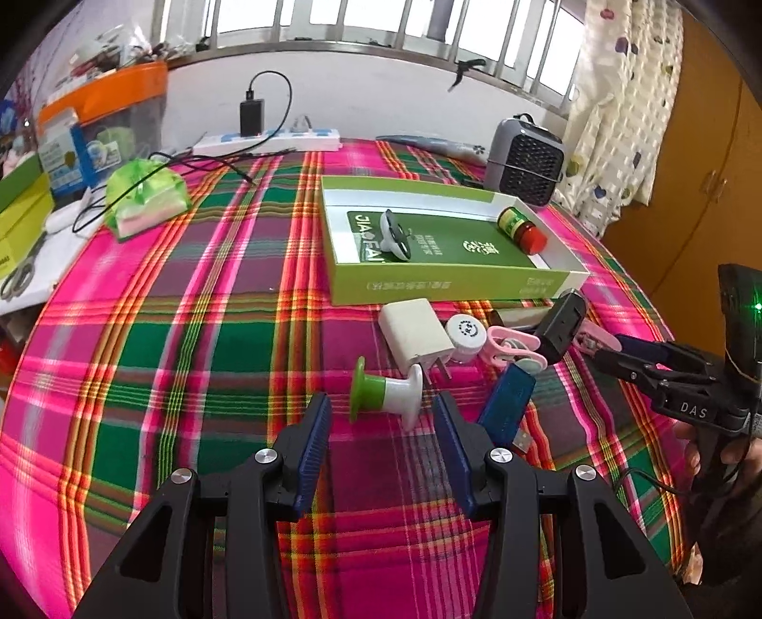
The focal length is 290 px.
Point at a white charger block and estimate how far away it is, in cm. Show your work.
Pixel: (414, 332)
Endpoints: (401, 301), (430, 368)
Size in the image = sqrt((430 - 401)^2 + (368 - 301)^2) = 73 px
Physical size: about 4.3 cm
Distance from the camera = focal length * physical size / size in the image = 290 * 4.3 / 73 = 17.1 cm
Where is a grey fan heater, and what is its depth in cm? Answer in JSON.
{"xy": [525, 160], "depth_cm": 31.7}
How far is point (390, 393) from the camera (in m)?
0.13
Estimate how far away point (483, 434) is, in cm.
8.7
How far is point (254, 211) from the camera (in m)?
0.26
